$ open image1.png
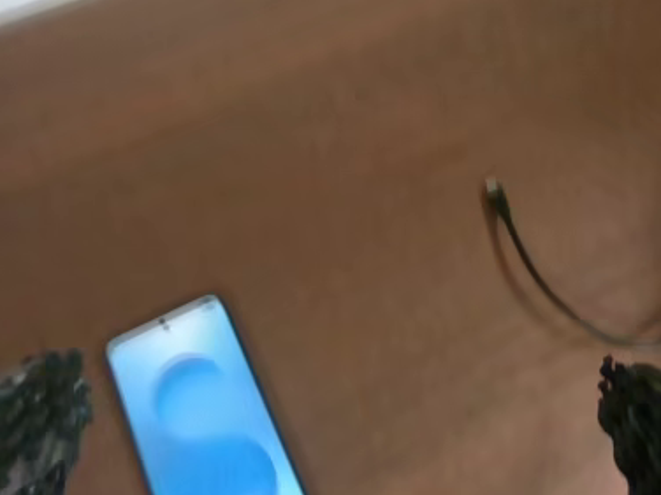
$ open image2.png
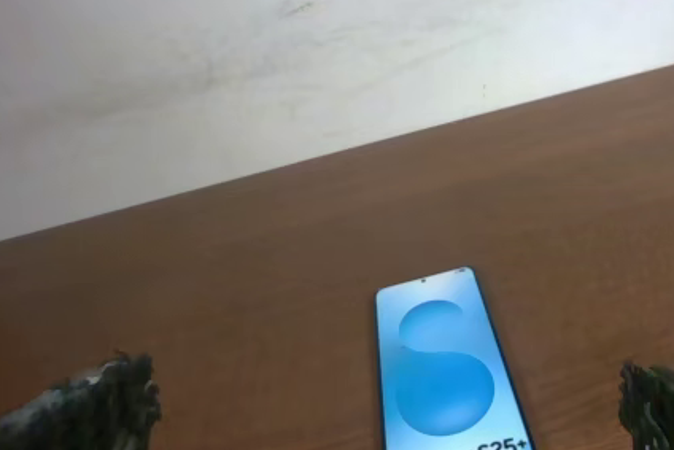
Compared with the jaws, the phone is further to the right in the image.
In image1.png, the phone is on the left.
